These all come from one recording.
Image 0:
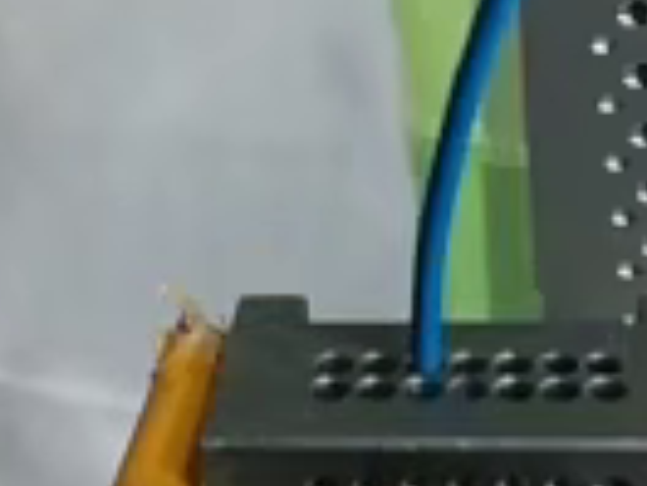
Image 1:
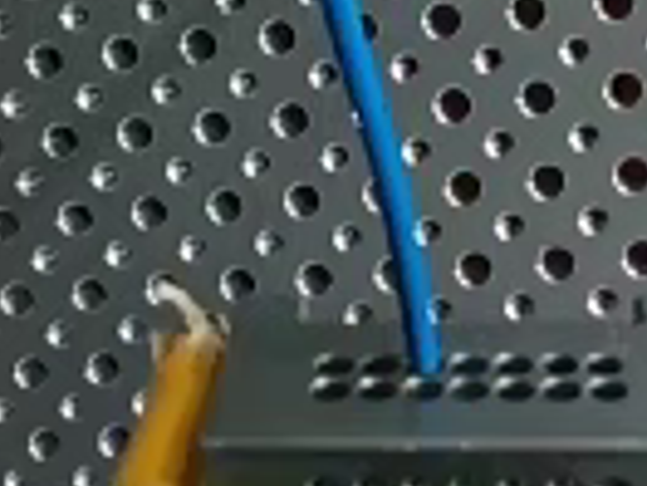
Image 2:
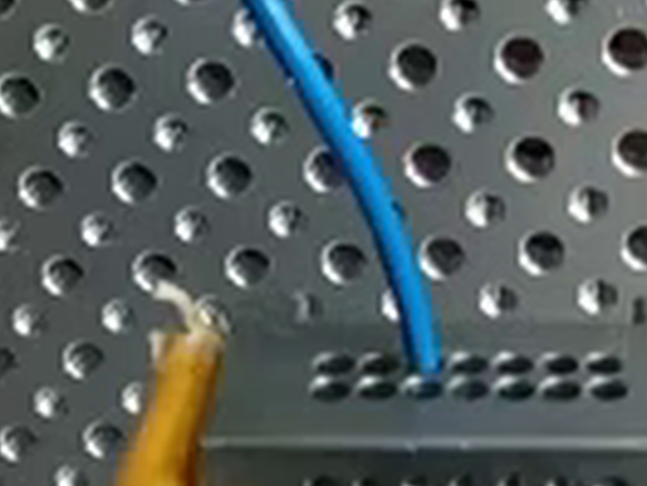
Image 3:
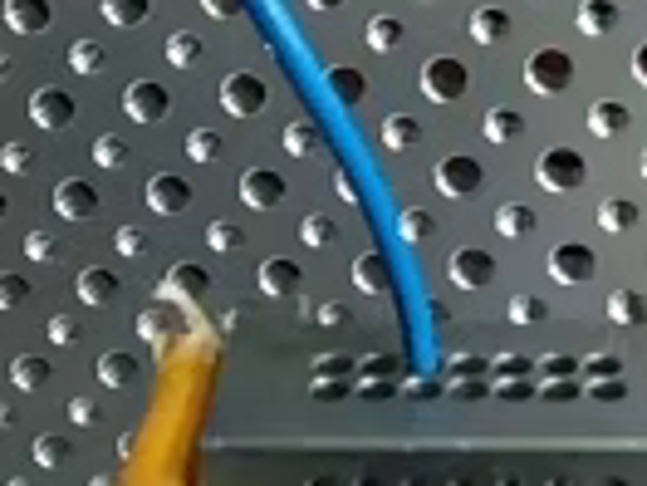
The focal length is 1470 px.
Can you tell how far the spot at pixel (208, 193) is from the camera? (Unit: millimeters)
301

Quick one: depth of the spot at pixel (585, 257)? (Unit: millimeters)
292

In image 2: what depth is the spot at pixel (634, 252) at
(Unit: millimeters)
286

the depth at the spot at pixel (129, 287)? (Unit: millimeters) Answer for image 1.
377

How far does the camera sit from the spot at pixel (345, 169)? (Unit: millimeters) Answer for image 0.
496

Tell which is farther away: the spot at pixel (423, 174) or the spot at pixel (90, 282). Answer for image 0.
spot at pixel (90, 282)

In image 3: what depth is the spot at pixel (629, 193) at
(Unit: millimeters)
279

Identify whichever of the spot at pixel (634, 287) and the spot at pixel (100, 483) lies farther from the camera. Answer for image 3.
spot at pixel (100, 483)

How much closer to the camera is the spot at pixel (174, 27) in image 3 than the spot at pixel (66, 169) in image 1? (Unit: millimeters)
87

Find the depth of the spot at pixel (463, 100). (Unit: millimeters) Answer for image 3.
278

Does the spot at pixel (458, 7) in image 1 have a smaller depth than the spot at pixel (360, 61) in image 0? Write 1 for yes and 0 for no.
1

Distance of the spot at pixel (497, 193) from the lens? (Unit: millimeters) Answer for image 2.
284

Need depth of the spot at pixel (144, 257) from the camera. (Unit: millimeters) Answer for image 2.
308

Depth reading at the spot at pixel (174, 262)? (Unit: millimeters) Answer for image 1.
372

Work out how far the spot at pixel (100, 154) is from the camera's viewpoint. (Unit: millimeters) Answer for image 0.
547

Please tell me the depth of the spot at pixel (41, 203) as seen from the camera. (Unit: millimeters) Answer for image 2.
308

